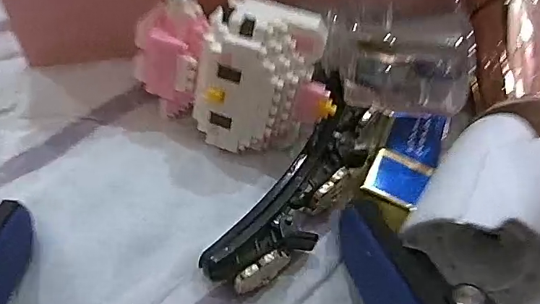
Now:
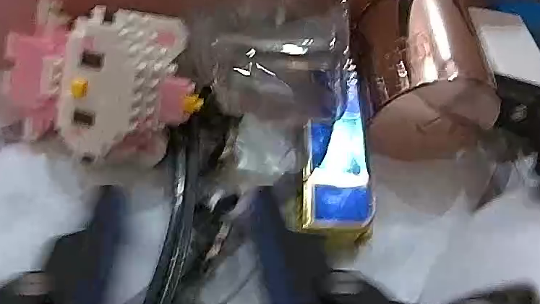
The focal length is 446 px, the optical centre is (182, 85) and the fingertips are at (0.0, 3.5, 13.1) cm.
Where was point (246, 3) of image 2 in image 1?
[362, 3]
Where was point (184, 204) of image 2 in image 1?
[286, 188]
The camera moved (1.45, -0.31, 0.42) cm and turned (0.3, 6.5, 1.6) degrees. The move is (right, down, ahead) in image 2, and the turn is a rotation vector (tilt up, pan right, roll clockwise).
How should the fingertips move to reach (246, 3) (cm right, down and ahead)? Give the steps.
Same point in image 1: (362, 3)
Lens distortion: too large to triangulate
Depth ≈ 13.8 cm
Right of the camera = (x - centre x) × depth / focal length = (246 - 182) × 13.8 / 446 = 2.0 cm
Down from the camera = (y - centre y) × depth / focal length = (3 - 85) × 13.8 / 446 = -2.5 cm
Offset = (right, down, depth) - fingertips = (2.0, -2.5, 13.8) - (0.0, 3.5, 13.1) = (2.0, -6.0, 0.7) cm
Between the fingers? no
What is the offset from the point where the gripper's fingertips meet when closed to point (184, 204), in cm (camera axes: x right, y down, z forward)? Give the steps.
Same point in image 1: (286, 188)
Lens distortion: small
Corrected for the turn = (286, 188) rotated by (-0.3, -6.5, -1.6) degrees = (237, 186)
Disparity in x = 237 - 184 = 53 px
Pixels from centre = 237 - 182 = 55 px
Depth = (focal length × move right - pixels from centre × move ahead) / disparity = (446 × 1.45 - 55 × 0.42) / 53 = (646.7 - 23.1) / 53 = 623.6 / 53 = 11.8 cm
Right of the camera = (x - centre x) × depth / focal length = (184 - 182) × 11.8 / 446 = 0.1 cm
Down from the camera = (y - centre y) × depth / focal length = (204 - 85) × 11.8 / 446 = 3.1 cm
Offset = (right, down, depth) - fingertips = (0.1, 3.1, 11.8) - (0.0, 3.5, 13.1) = (0.1, -0.4, -1.3) cm
Between the fingers? yes
